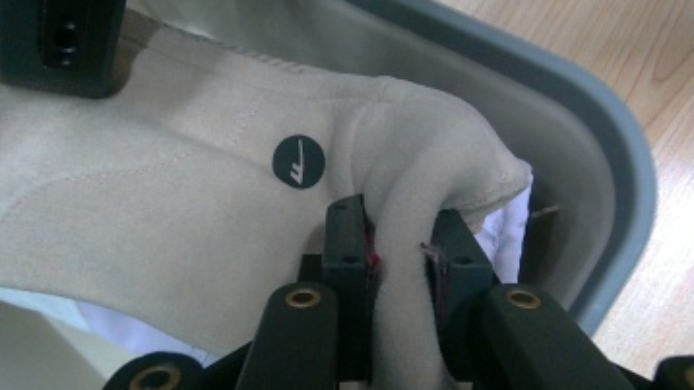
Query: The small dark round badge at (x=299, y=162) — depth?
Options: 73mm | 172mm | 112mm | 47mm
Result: 112mm
